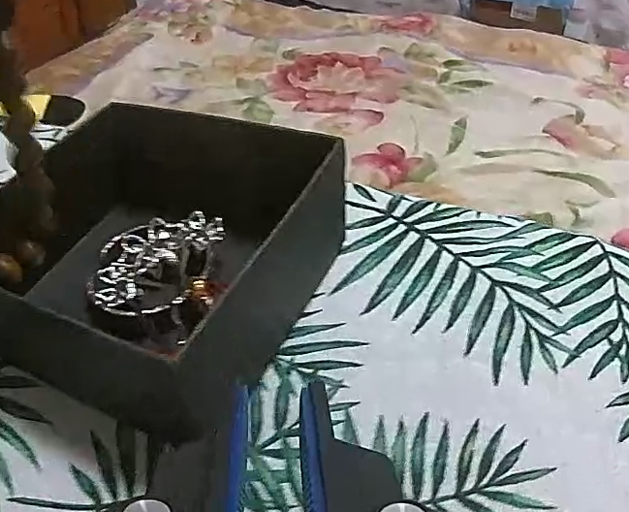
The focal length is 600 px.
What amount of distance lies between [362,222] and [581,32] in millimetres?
1843

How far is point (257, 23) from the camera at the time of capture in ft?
4.359

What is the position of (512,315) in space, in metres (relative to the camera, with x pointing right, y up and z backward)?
(0.083, -0.025, -0.241)

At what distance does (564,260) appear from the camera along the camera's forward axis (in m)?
0.263

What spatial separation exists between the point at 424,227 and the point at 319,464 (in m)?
0.206

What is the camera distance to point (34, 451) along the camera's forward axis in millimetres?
199

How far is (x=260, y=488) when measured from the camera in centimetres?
19.0

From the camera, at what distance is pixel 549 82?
107.8cm

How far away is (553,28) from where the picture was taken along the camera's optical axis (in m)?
1.635

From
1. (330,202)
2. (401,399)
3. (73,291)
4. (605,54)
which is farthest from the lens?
(605,54)

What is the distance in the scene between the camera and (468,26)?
49.47 inches

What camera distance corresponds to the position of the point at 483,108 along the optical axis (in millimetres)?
1003

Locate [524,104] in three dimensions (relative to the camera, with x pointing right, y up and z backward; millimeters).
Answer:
(383, 272, -1013)

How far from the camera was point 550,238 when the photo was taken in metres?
0.273

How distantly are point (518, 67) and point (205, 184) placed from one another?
1032 mm

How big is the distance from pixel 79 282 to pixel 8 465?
0.101 meters

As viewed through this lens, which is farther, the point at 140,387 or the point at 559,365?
the point at 559,365

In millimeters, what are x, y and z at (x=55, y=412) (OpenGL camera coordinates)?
(-100, -62, -213)

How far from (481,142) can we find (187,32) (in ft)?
2.401

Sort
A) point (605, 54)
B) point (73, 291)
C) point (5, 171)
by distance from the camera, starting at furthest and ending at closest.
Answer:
1. point (605, 54)
2. point (5, 171)
3. point (73, 291)

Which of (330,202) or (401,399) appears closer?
(401,399)

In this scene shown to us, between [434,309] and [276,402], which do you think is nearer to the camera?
[276,402]

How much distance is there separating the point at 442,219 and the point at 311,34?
110.6 centimetres
